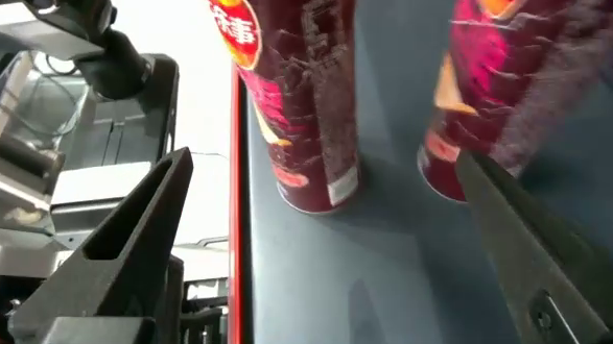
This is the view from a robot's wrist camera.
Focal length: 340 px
### Depth to the shelf @ (x=382, y=286), please. Use inches. Reply in plain English.
Close to 9.3 in.

### Range to the surface at (x=92, y=213)? Use inches. Reply in plain English.
Estimated at 17.2 in.

### how far away is the red edge strip @ (x=237, y=192) from the camera in this shot
Use inches. Reply in plain English.
The camera is 11.1 in from the red edge strip @ (x=237, y=192).

### For the surface at (x=586, y=279) and the surface at (x=84, y=0), whose distance to the camera is larger? Reply in plain English.
The surface at (x=84, y=0) lies farther out.

